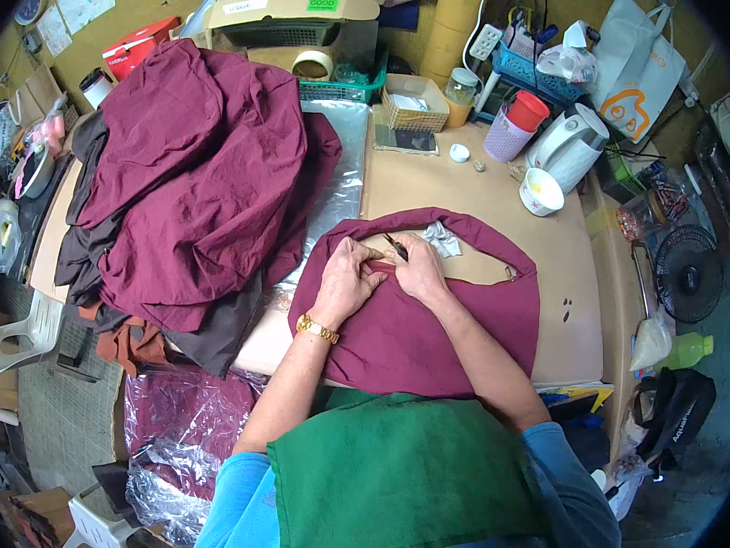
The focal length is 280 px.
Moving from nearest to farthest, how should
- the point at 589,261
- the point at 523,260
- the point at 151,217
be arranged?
1. the point at 151,217
2. the point at 523,260
3. the point at 589,261

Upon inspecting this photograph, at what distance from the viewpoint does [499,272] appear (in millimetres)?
464

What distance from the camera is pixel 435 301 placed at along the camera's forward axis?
36.8cm

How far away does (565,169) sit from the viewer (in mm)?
471

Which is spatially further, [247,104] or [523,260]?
[523,260]

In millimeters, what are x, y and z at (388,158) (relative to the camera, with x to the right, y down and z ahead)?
(47, -227, 517)

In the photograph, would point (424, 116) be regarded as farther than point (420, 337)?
Yes

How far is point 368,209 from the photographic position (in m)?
0.481

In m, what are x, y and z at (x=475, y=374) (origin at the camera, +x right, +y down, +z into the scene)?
(0.152, 0.136, 0.346)

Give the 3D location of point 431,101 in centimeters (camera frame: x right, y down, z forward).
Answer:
(16.2, -40.8, 56.0)

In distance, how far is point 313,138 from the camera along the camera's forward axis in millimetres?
390

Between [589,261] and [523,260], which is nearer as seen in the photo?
[523,260]

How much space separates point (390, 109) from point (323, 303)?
417 millimetres

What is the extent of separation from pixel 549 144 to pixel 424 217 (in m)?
0.336

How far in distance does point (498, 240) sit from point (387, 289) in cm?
20.9

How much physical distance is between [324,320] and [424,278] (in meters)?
0.144

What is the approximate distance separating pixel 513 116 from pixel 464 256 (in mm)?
339

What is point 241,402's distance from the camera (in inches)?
17.86

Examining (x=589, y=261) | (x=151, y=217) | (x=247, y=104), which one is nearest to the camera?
(x=151, y=217)

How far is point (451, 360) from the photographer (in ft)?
1.281

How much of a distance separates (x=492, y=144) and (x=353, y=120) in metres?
0.315

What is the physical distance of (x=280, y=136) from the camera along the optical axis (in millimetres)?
342

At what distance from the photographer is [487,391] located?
330 millimetres
